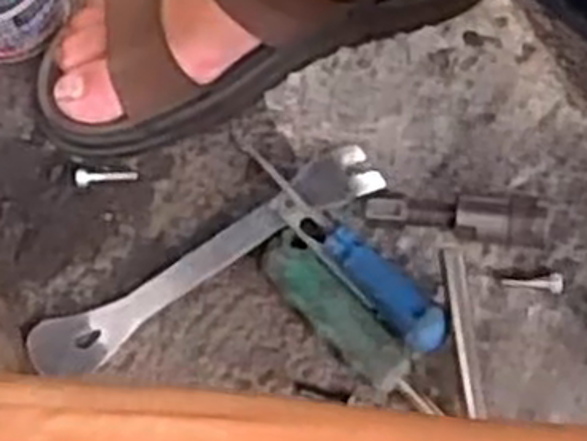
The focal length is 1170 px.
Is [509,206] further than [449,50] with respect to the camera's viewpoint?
No

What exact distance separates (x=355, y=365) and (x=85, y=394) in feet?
1.325

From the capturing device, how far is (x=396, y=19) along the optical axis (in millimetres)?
646

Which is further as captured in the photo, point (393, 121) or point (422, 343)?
point (393, 121)

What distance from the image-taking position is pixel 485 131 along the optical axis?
62.6 centimetres

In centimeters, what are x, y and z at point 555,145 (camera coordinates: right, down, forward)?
(14.0, -4.0, 61.5)

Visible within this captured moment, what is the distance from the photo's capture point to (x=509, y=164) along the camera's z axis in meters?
0.616

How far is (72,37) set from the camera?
0.633 metres

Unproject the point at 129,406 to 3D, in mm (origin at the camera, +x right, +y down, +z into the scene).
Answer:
(-24, 27, 177)

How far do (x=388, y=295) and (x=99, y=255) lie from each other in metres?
0.157

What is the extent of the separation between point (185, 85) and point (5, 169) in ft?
0.360

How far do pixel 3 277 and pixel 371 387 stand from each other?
0.199 metres

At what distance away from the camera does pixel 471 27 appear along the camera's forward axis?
2.128 feet

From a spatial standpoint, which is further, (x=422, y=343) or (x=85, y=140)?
(x=85, y=140)

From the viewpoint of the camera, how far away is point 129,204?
635 millimetres

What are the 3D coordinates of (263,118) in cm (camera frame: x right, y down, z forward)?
(-1.6, -5.5, 64.4)

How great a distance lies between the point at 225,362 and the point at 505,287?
14.6 centimetres

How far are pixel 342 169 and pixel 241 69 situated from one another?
0.247ft

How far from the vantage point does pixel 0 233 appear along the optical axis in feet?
2.083

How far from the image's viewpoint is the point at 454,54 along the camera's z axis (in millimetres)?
644

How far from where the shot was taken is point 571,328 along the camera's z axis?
0.578 m
